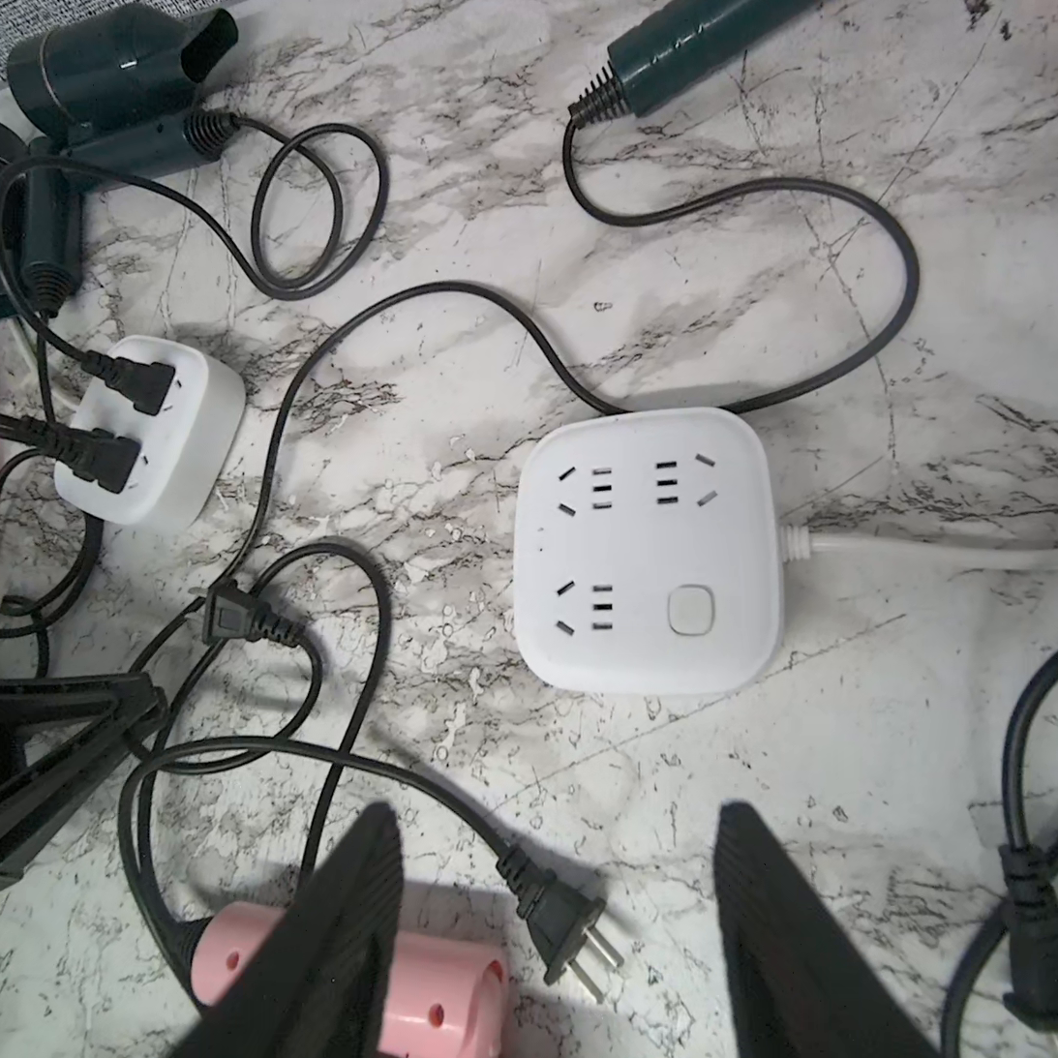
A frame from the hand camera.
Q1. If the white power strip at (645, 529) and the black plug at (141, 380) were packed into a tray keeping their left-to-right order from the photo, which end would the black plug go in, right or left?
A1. left

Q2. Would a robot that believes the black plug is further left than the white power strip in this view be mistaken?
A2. no

